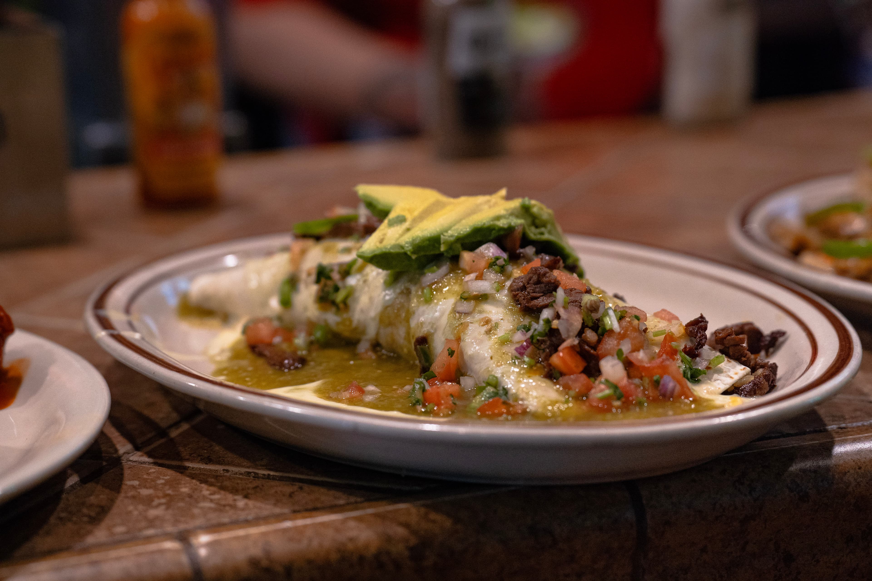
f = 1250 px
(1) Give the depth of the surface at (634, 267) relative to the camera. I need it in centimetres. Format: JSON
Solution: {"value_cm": 61.8}
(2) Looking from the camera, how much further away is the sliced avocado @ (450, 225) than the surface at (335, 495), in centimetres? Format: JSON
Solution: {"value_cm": 7.9}
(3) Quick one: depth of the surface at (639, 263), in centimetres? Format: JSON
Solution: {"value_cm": 61.9}
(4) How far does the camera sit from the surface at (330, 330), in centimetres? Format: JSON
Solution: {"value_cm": 57.1}
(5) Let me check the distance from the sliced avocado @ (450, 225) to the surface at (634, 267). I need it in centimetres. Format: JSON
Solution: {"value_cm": 13.3}
